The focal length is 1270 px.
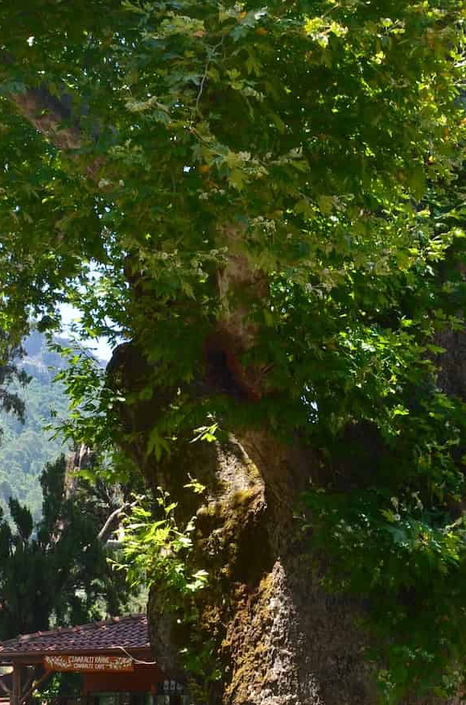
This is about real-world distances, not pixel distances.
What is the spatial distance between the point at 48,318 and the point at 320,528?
5728mm

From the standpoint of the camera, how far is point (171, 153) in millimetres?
7637

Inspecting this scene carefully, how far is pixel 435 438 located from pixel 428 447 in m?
0.34

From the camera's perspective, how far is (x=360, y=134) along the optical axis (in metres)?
8.30

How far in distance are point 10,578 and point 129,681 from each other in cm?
710

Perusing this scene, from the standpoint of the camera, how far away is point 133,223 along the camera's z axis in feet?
27.3

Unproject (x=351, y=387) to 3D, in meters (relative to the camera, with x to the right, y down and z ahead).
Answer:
(0.95, 0.28, 10.20)

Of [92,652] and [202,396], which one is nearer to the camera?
[202,396]

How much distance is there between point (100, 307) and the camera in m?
13.5

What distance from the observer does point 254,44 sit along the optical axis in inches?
299

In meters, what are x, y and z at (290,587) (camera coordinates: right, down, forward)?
(0.51, 2.07, 11.08)

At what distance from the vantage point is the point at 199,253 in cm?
844

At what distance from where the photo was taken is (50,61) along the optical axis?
8.54 metres

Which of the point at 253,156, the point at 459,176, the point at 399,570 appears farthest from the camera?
the point at 459,176

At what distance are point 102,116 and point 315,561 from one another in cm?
461

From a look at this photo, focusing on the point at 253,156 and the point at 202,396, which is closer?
the point at 253,156

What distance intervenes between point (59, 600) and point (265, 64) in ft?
80.4

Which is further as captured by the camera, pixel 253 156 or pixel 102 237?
pixel 102 237

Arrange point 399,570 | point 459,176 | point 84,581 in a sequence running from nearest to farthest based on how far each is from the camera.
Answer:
point 399,570
point 459,176
point 84,581

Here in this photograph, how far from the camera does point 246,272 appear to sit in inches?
380

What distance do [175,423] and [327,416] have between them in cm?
129

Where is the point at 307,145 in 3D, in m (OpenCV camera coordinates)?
(0.48, -1.30, 8.22)

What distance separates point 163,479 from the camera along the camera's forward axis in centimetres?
1275
